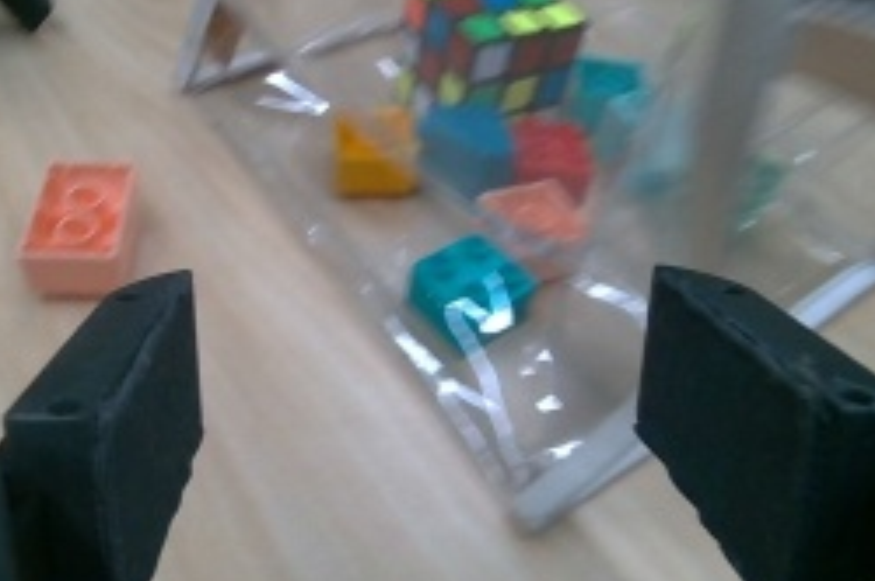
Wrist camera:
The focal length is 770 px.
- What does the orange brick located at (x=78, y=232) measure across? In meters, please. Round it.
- About 0.04 m, judging by the image.
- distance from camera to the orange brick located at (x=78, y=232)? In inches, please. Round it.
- Looks like 10 in.
